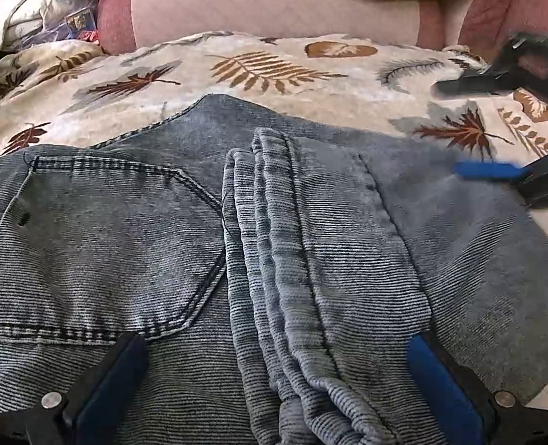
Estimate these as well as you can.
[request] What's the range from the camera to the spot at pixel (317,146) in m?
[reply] 0.187
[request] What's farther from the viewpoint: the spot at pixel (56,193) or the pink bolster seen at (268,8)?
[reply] pink bolster seen at (268,8)
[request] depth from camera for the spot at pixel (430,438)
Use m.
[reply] 0.076
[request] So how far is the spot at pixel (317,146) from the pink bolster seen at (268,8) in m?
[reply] 0.516
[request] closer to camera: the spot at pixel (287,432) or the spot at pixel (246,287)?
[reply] spot at pixel (287,432)
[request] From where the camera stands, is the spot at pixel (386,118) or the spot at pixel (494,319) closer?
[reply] spot at pixel (494,319)
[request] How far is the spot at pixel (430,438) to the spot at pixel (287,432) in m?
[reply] 0.051
